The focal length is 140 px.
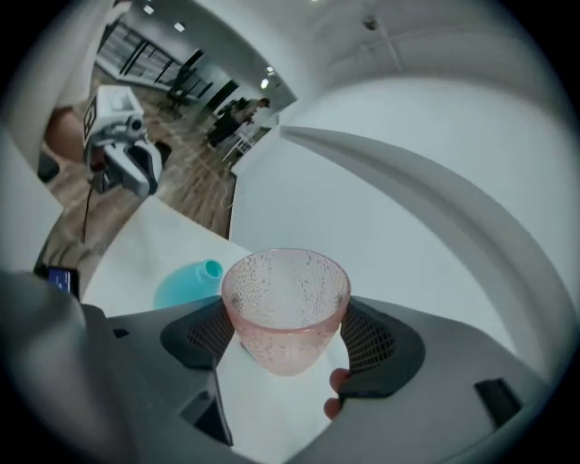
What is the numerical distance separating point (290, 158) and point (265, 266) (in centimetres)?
176.7

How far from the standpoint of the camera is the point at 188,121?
8.335 feet

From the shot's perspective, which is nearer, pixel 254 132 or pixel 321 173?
pixel 321 173

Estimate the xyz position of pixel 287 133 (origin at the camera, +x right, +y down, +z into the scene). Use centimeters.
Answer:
(1.2, -183.6, 234.4)

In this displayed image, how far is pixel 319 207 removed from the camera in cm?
85.6

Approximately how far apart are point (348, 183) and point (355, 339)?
0.887 metres

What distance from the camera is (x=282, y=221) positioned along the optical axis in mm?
1036

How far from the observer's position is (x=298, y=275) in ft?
0.348

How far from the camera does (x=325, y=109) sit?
1.398m

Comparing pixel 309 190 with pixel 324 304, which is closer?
pixel 324 304

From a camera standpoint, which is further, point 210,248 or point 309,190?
point 309,190

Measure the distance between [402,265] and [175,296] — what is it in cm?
64.2

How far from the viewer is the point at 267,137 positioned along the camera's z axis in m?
2.662

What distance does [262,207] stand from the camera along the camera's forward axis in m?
1.376

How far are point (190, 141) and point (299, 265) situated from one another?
10.822 ft

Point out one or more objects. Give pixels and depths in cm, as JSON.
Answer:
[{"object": "cup", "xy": [285, 300], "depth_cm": 11.0}]

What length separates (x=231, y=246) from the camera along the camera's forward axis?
1.346 feet

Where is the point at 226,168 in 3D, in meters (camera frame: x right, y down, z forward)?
(-1.371, -1.372, 2.808)
